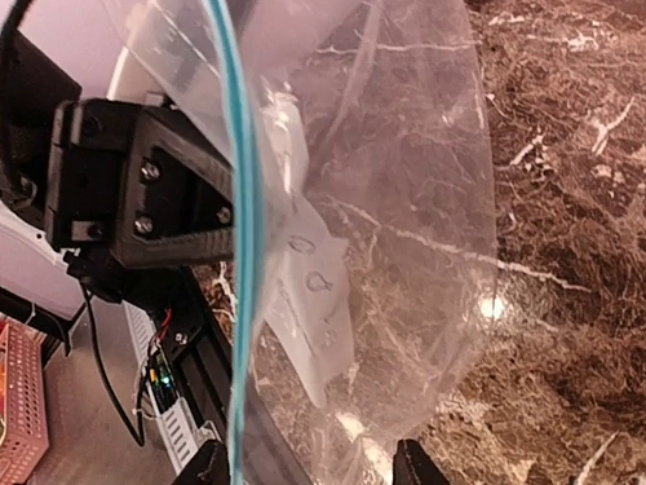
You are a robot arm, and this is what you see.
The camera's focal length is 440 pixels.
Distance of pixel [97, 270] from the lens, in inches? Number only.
16.8
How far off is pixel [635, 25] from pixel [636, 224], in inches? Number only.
8.8
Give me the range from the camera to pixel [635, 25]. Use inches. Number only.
12.7
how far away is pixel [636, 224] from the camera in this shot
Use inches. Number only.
10.2
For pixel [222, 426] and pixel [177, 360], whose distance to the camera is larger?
pixel [177, 360]
